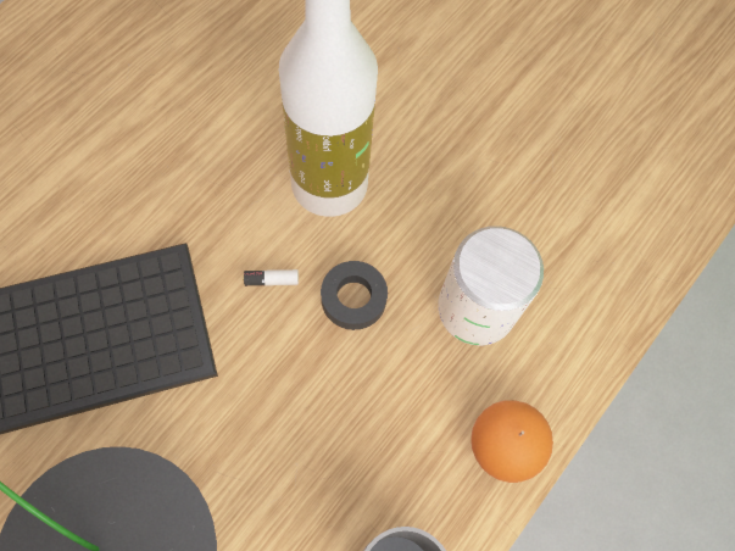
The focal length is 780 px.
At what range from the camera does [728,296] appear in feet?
5.35

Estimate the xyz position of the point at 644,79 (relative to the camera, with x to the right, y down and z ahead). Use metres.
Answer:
(0.296, -0.209, 0.835)

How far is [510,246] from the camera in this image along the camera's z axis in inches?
25.11

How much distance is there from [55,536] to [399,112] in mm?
506

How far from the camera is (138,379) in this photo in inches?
26.90

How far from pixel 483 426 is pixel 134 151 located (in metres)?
0.43

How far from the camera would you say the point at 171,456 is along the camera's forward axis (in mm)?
675

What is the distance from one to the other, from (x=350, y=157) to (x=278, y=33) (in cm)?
24.7

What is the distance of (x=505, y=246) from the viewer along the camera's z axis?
638 mm

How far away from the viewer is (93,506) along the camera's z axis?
53.2cm

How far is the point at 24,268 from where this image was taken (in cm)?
73.0

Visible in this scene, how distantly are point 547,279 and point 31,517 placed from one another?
0.48 metres

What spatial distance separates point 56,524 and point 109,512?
44mm

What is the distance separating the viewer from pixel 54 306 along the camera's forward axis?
0.70 m

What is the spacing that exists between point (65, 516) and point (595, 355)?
46.6 centimetres

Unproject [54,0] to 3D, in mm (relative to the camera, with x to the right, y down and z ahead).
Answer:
(-334, -294, 840)

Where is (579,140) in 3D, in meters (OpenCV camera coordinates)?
(0.218, -0.139, 0.804)

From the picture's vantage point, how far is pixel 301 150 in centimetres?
65.8
